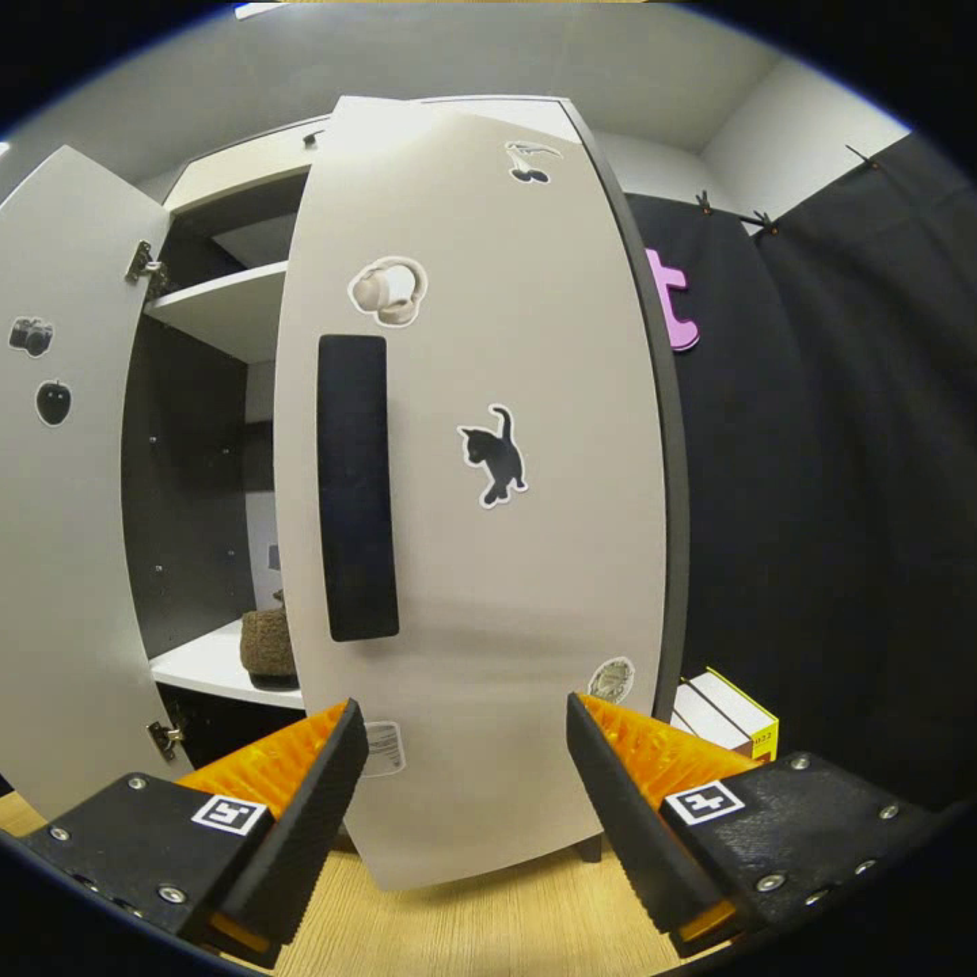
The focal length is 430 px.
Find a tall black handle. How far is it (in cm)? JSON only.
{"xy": [372, 533], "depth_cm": 21.9}
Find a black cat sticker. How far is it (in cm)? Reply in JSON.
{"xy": [491, 452], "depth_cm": 27.1}
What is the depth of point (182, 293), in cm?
38.0
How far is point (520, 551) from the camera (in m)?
0.274
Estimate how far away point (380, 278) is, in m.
0.258
